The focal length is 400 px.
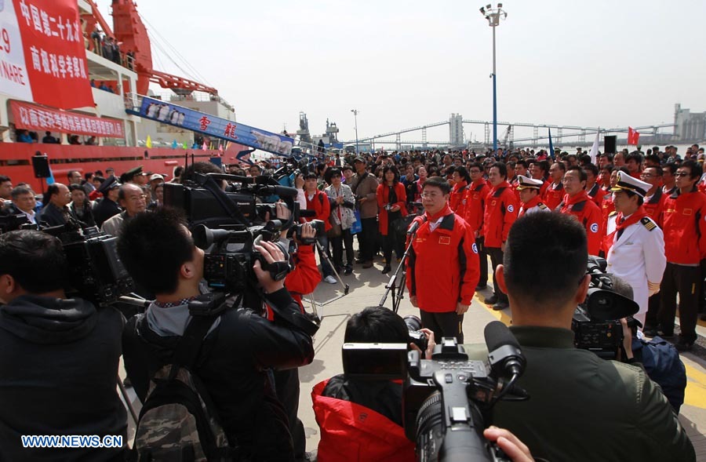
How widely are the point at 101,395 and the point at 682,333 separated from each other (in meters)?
4.90

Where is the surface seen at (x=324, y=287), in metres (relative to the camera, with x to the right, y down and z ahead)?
(-0.46, 0.90, 6.36)

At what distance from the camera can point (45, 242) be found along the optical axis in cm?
172

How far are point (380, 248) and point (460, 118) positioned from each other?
71.1 m

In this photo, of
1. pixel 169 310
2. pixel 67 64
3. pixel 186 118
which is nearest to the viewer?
pixel 169 310

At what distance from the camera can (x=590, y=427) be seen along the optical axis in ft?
3.17

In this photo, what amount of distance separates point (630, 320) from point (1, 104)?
14.7 metres

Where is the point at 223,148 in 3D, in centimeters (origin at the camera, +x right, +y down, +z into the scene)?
(-927, -592, 2862)

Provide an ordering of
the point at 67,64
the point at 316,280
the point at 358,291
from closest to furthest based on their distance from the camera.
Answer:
1. the point at 316,280
2. the point at 358,291
3. the point at 67,64

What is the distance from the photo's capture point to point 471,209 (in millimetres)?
6188

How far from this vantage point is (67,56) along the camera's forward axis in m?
8.59

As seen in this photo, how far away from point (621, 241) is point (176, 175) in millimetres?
5415

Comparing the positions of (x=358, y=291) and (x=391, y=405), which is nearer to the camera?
(x=391, y=405)

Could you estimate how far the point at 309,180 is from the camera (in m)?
6.19

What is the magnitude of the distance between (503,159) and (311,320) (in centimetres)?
1633

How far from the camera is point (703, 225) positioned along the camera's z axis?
398 centimetres

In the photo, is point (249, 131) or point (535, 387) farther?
point (249, 131)

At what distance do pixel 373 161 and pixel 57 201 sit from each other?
13.5 meters

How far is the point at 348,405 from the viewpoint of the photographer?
147 cm

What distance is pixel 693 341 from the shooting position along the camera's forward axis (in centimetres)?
393

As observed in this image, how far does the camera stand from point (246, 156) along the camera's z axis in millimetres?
21172

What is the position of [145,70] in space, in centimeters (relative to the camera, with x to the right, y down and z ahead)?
(-1388, -1076, 2666)

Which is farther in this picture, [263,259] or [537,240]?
[263,259]
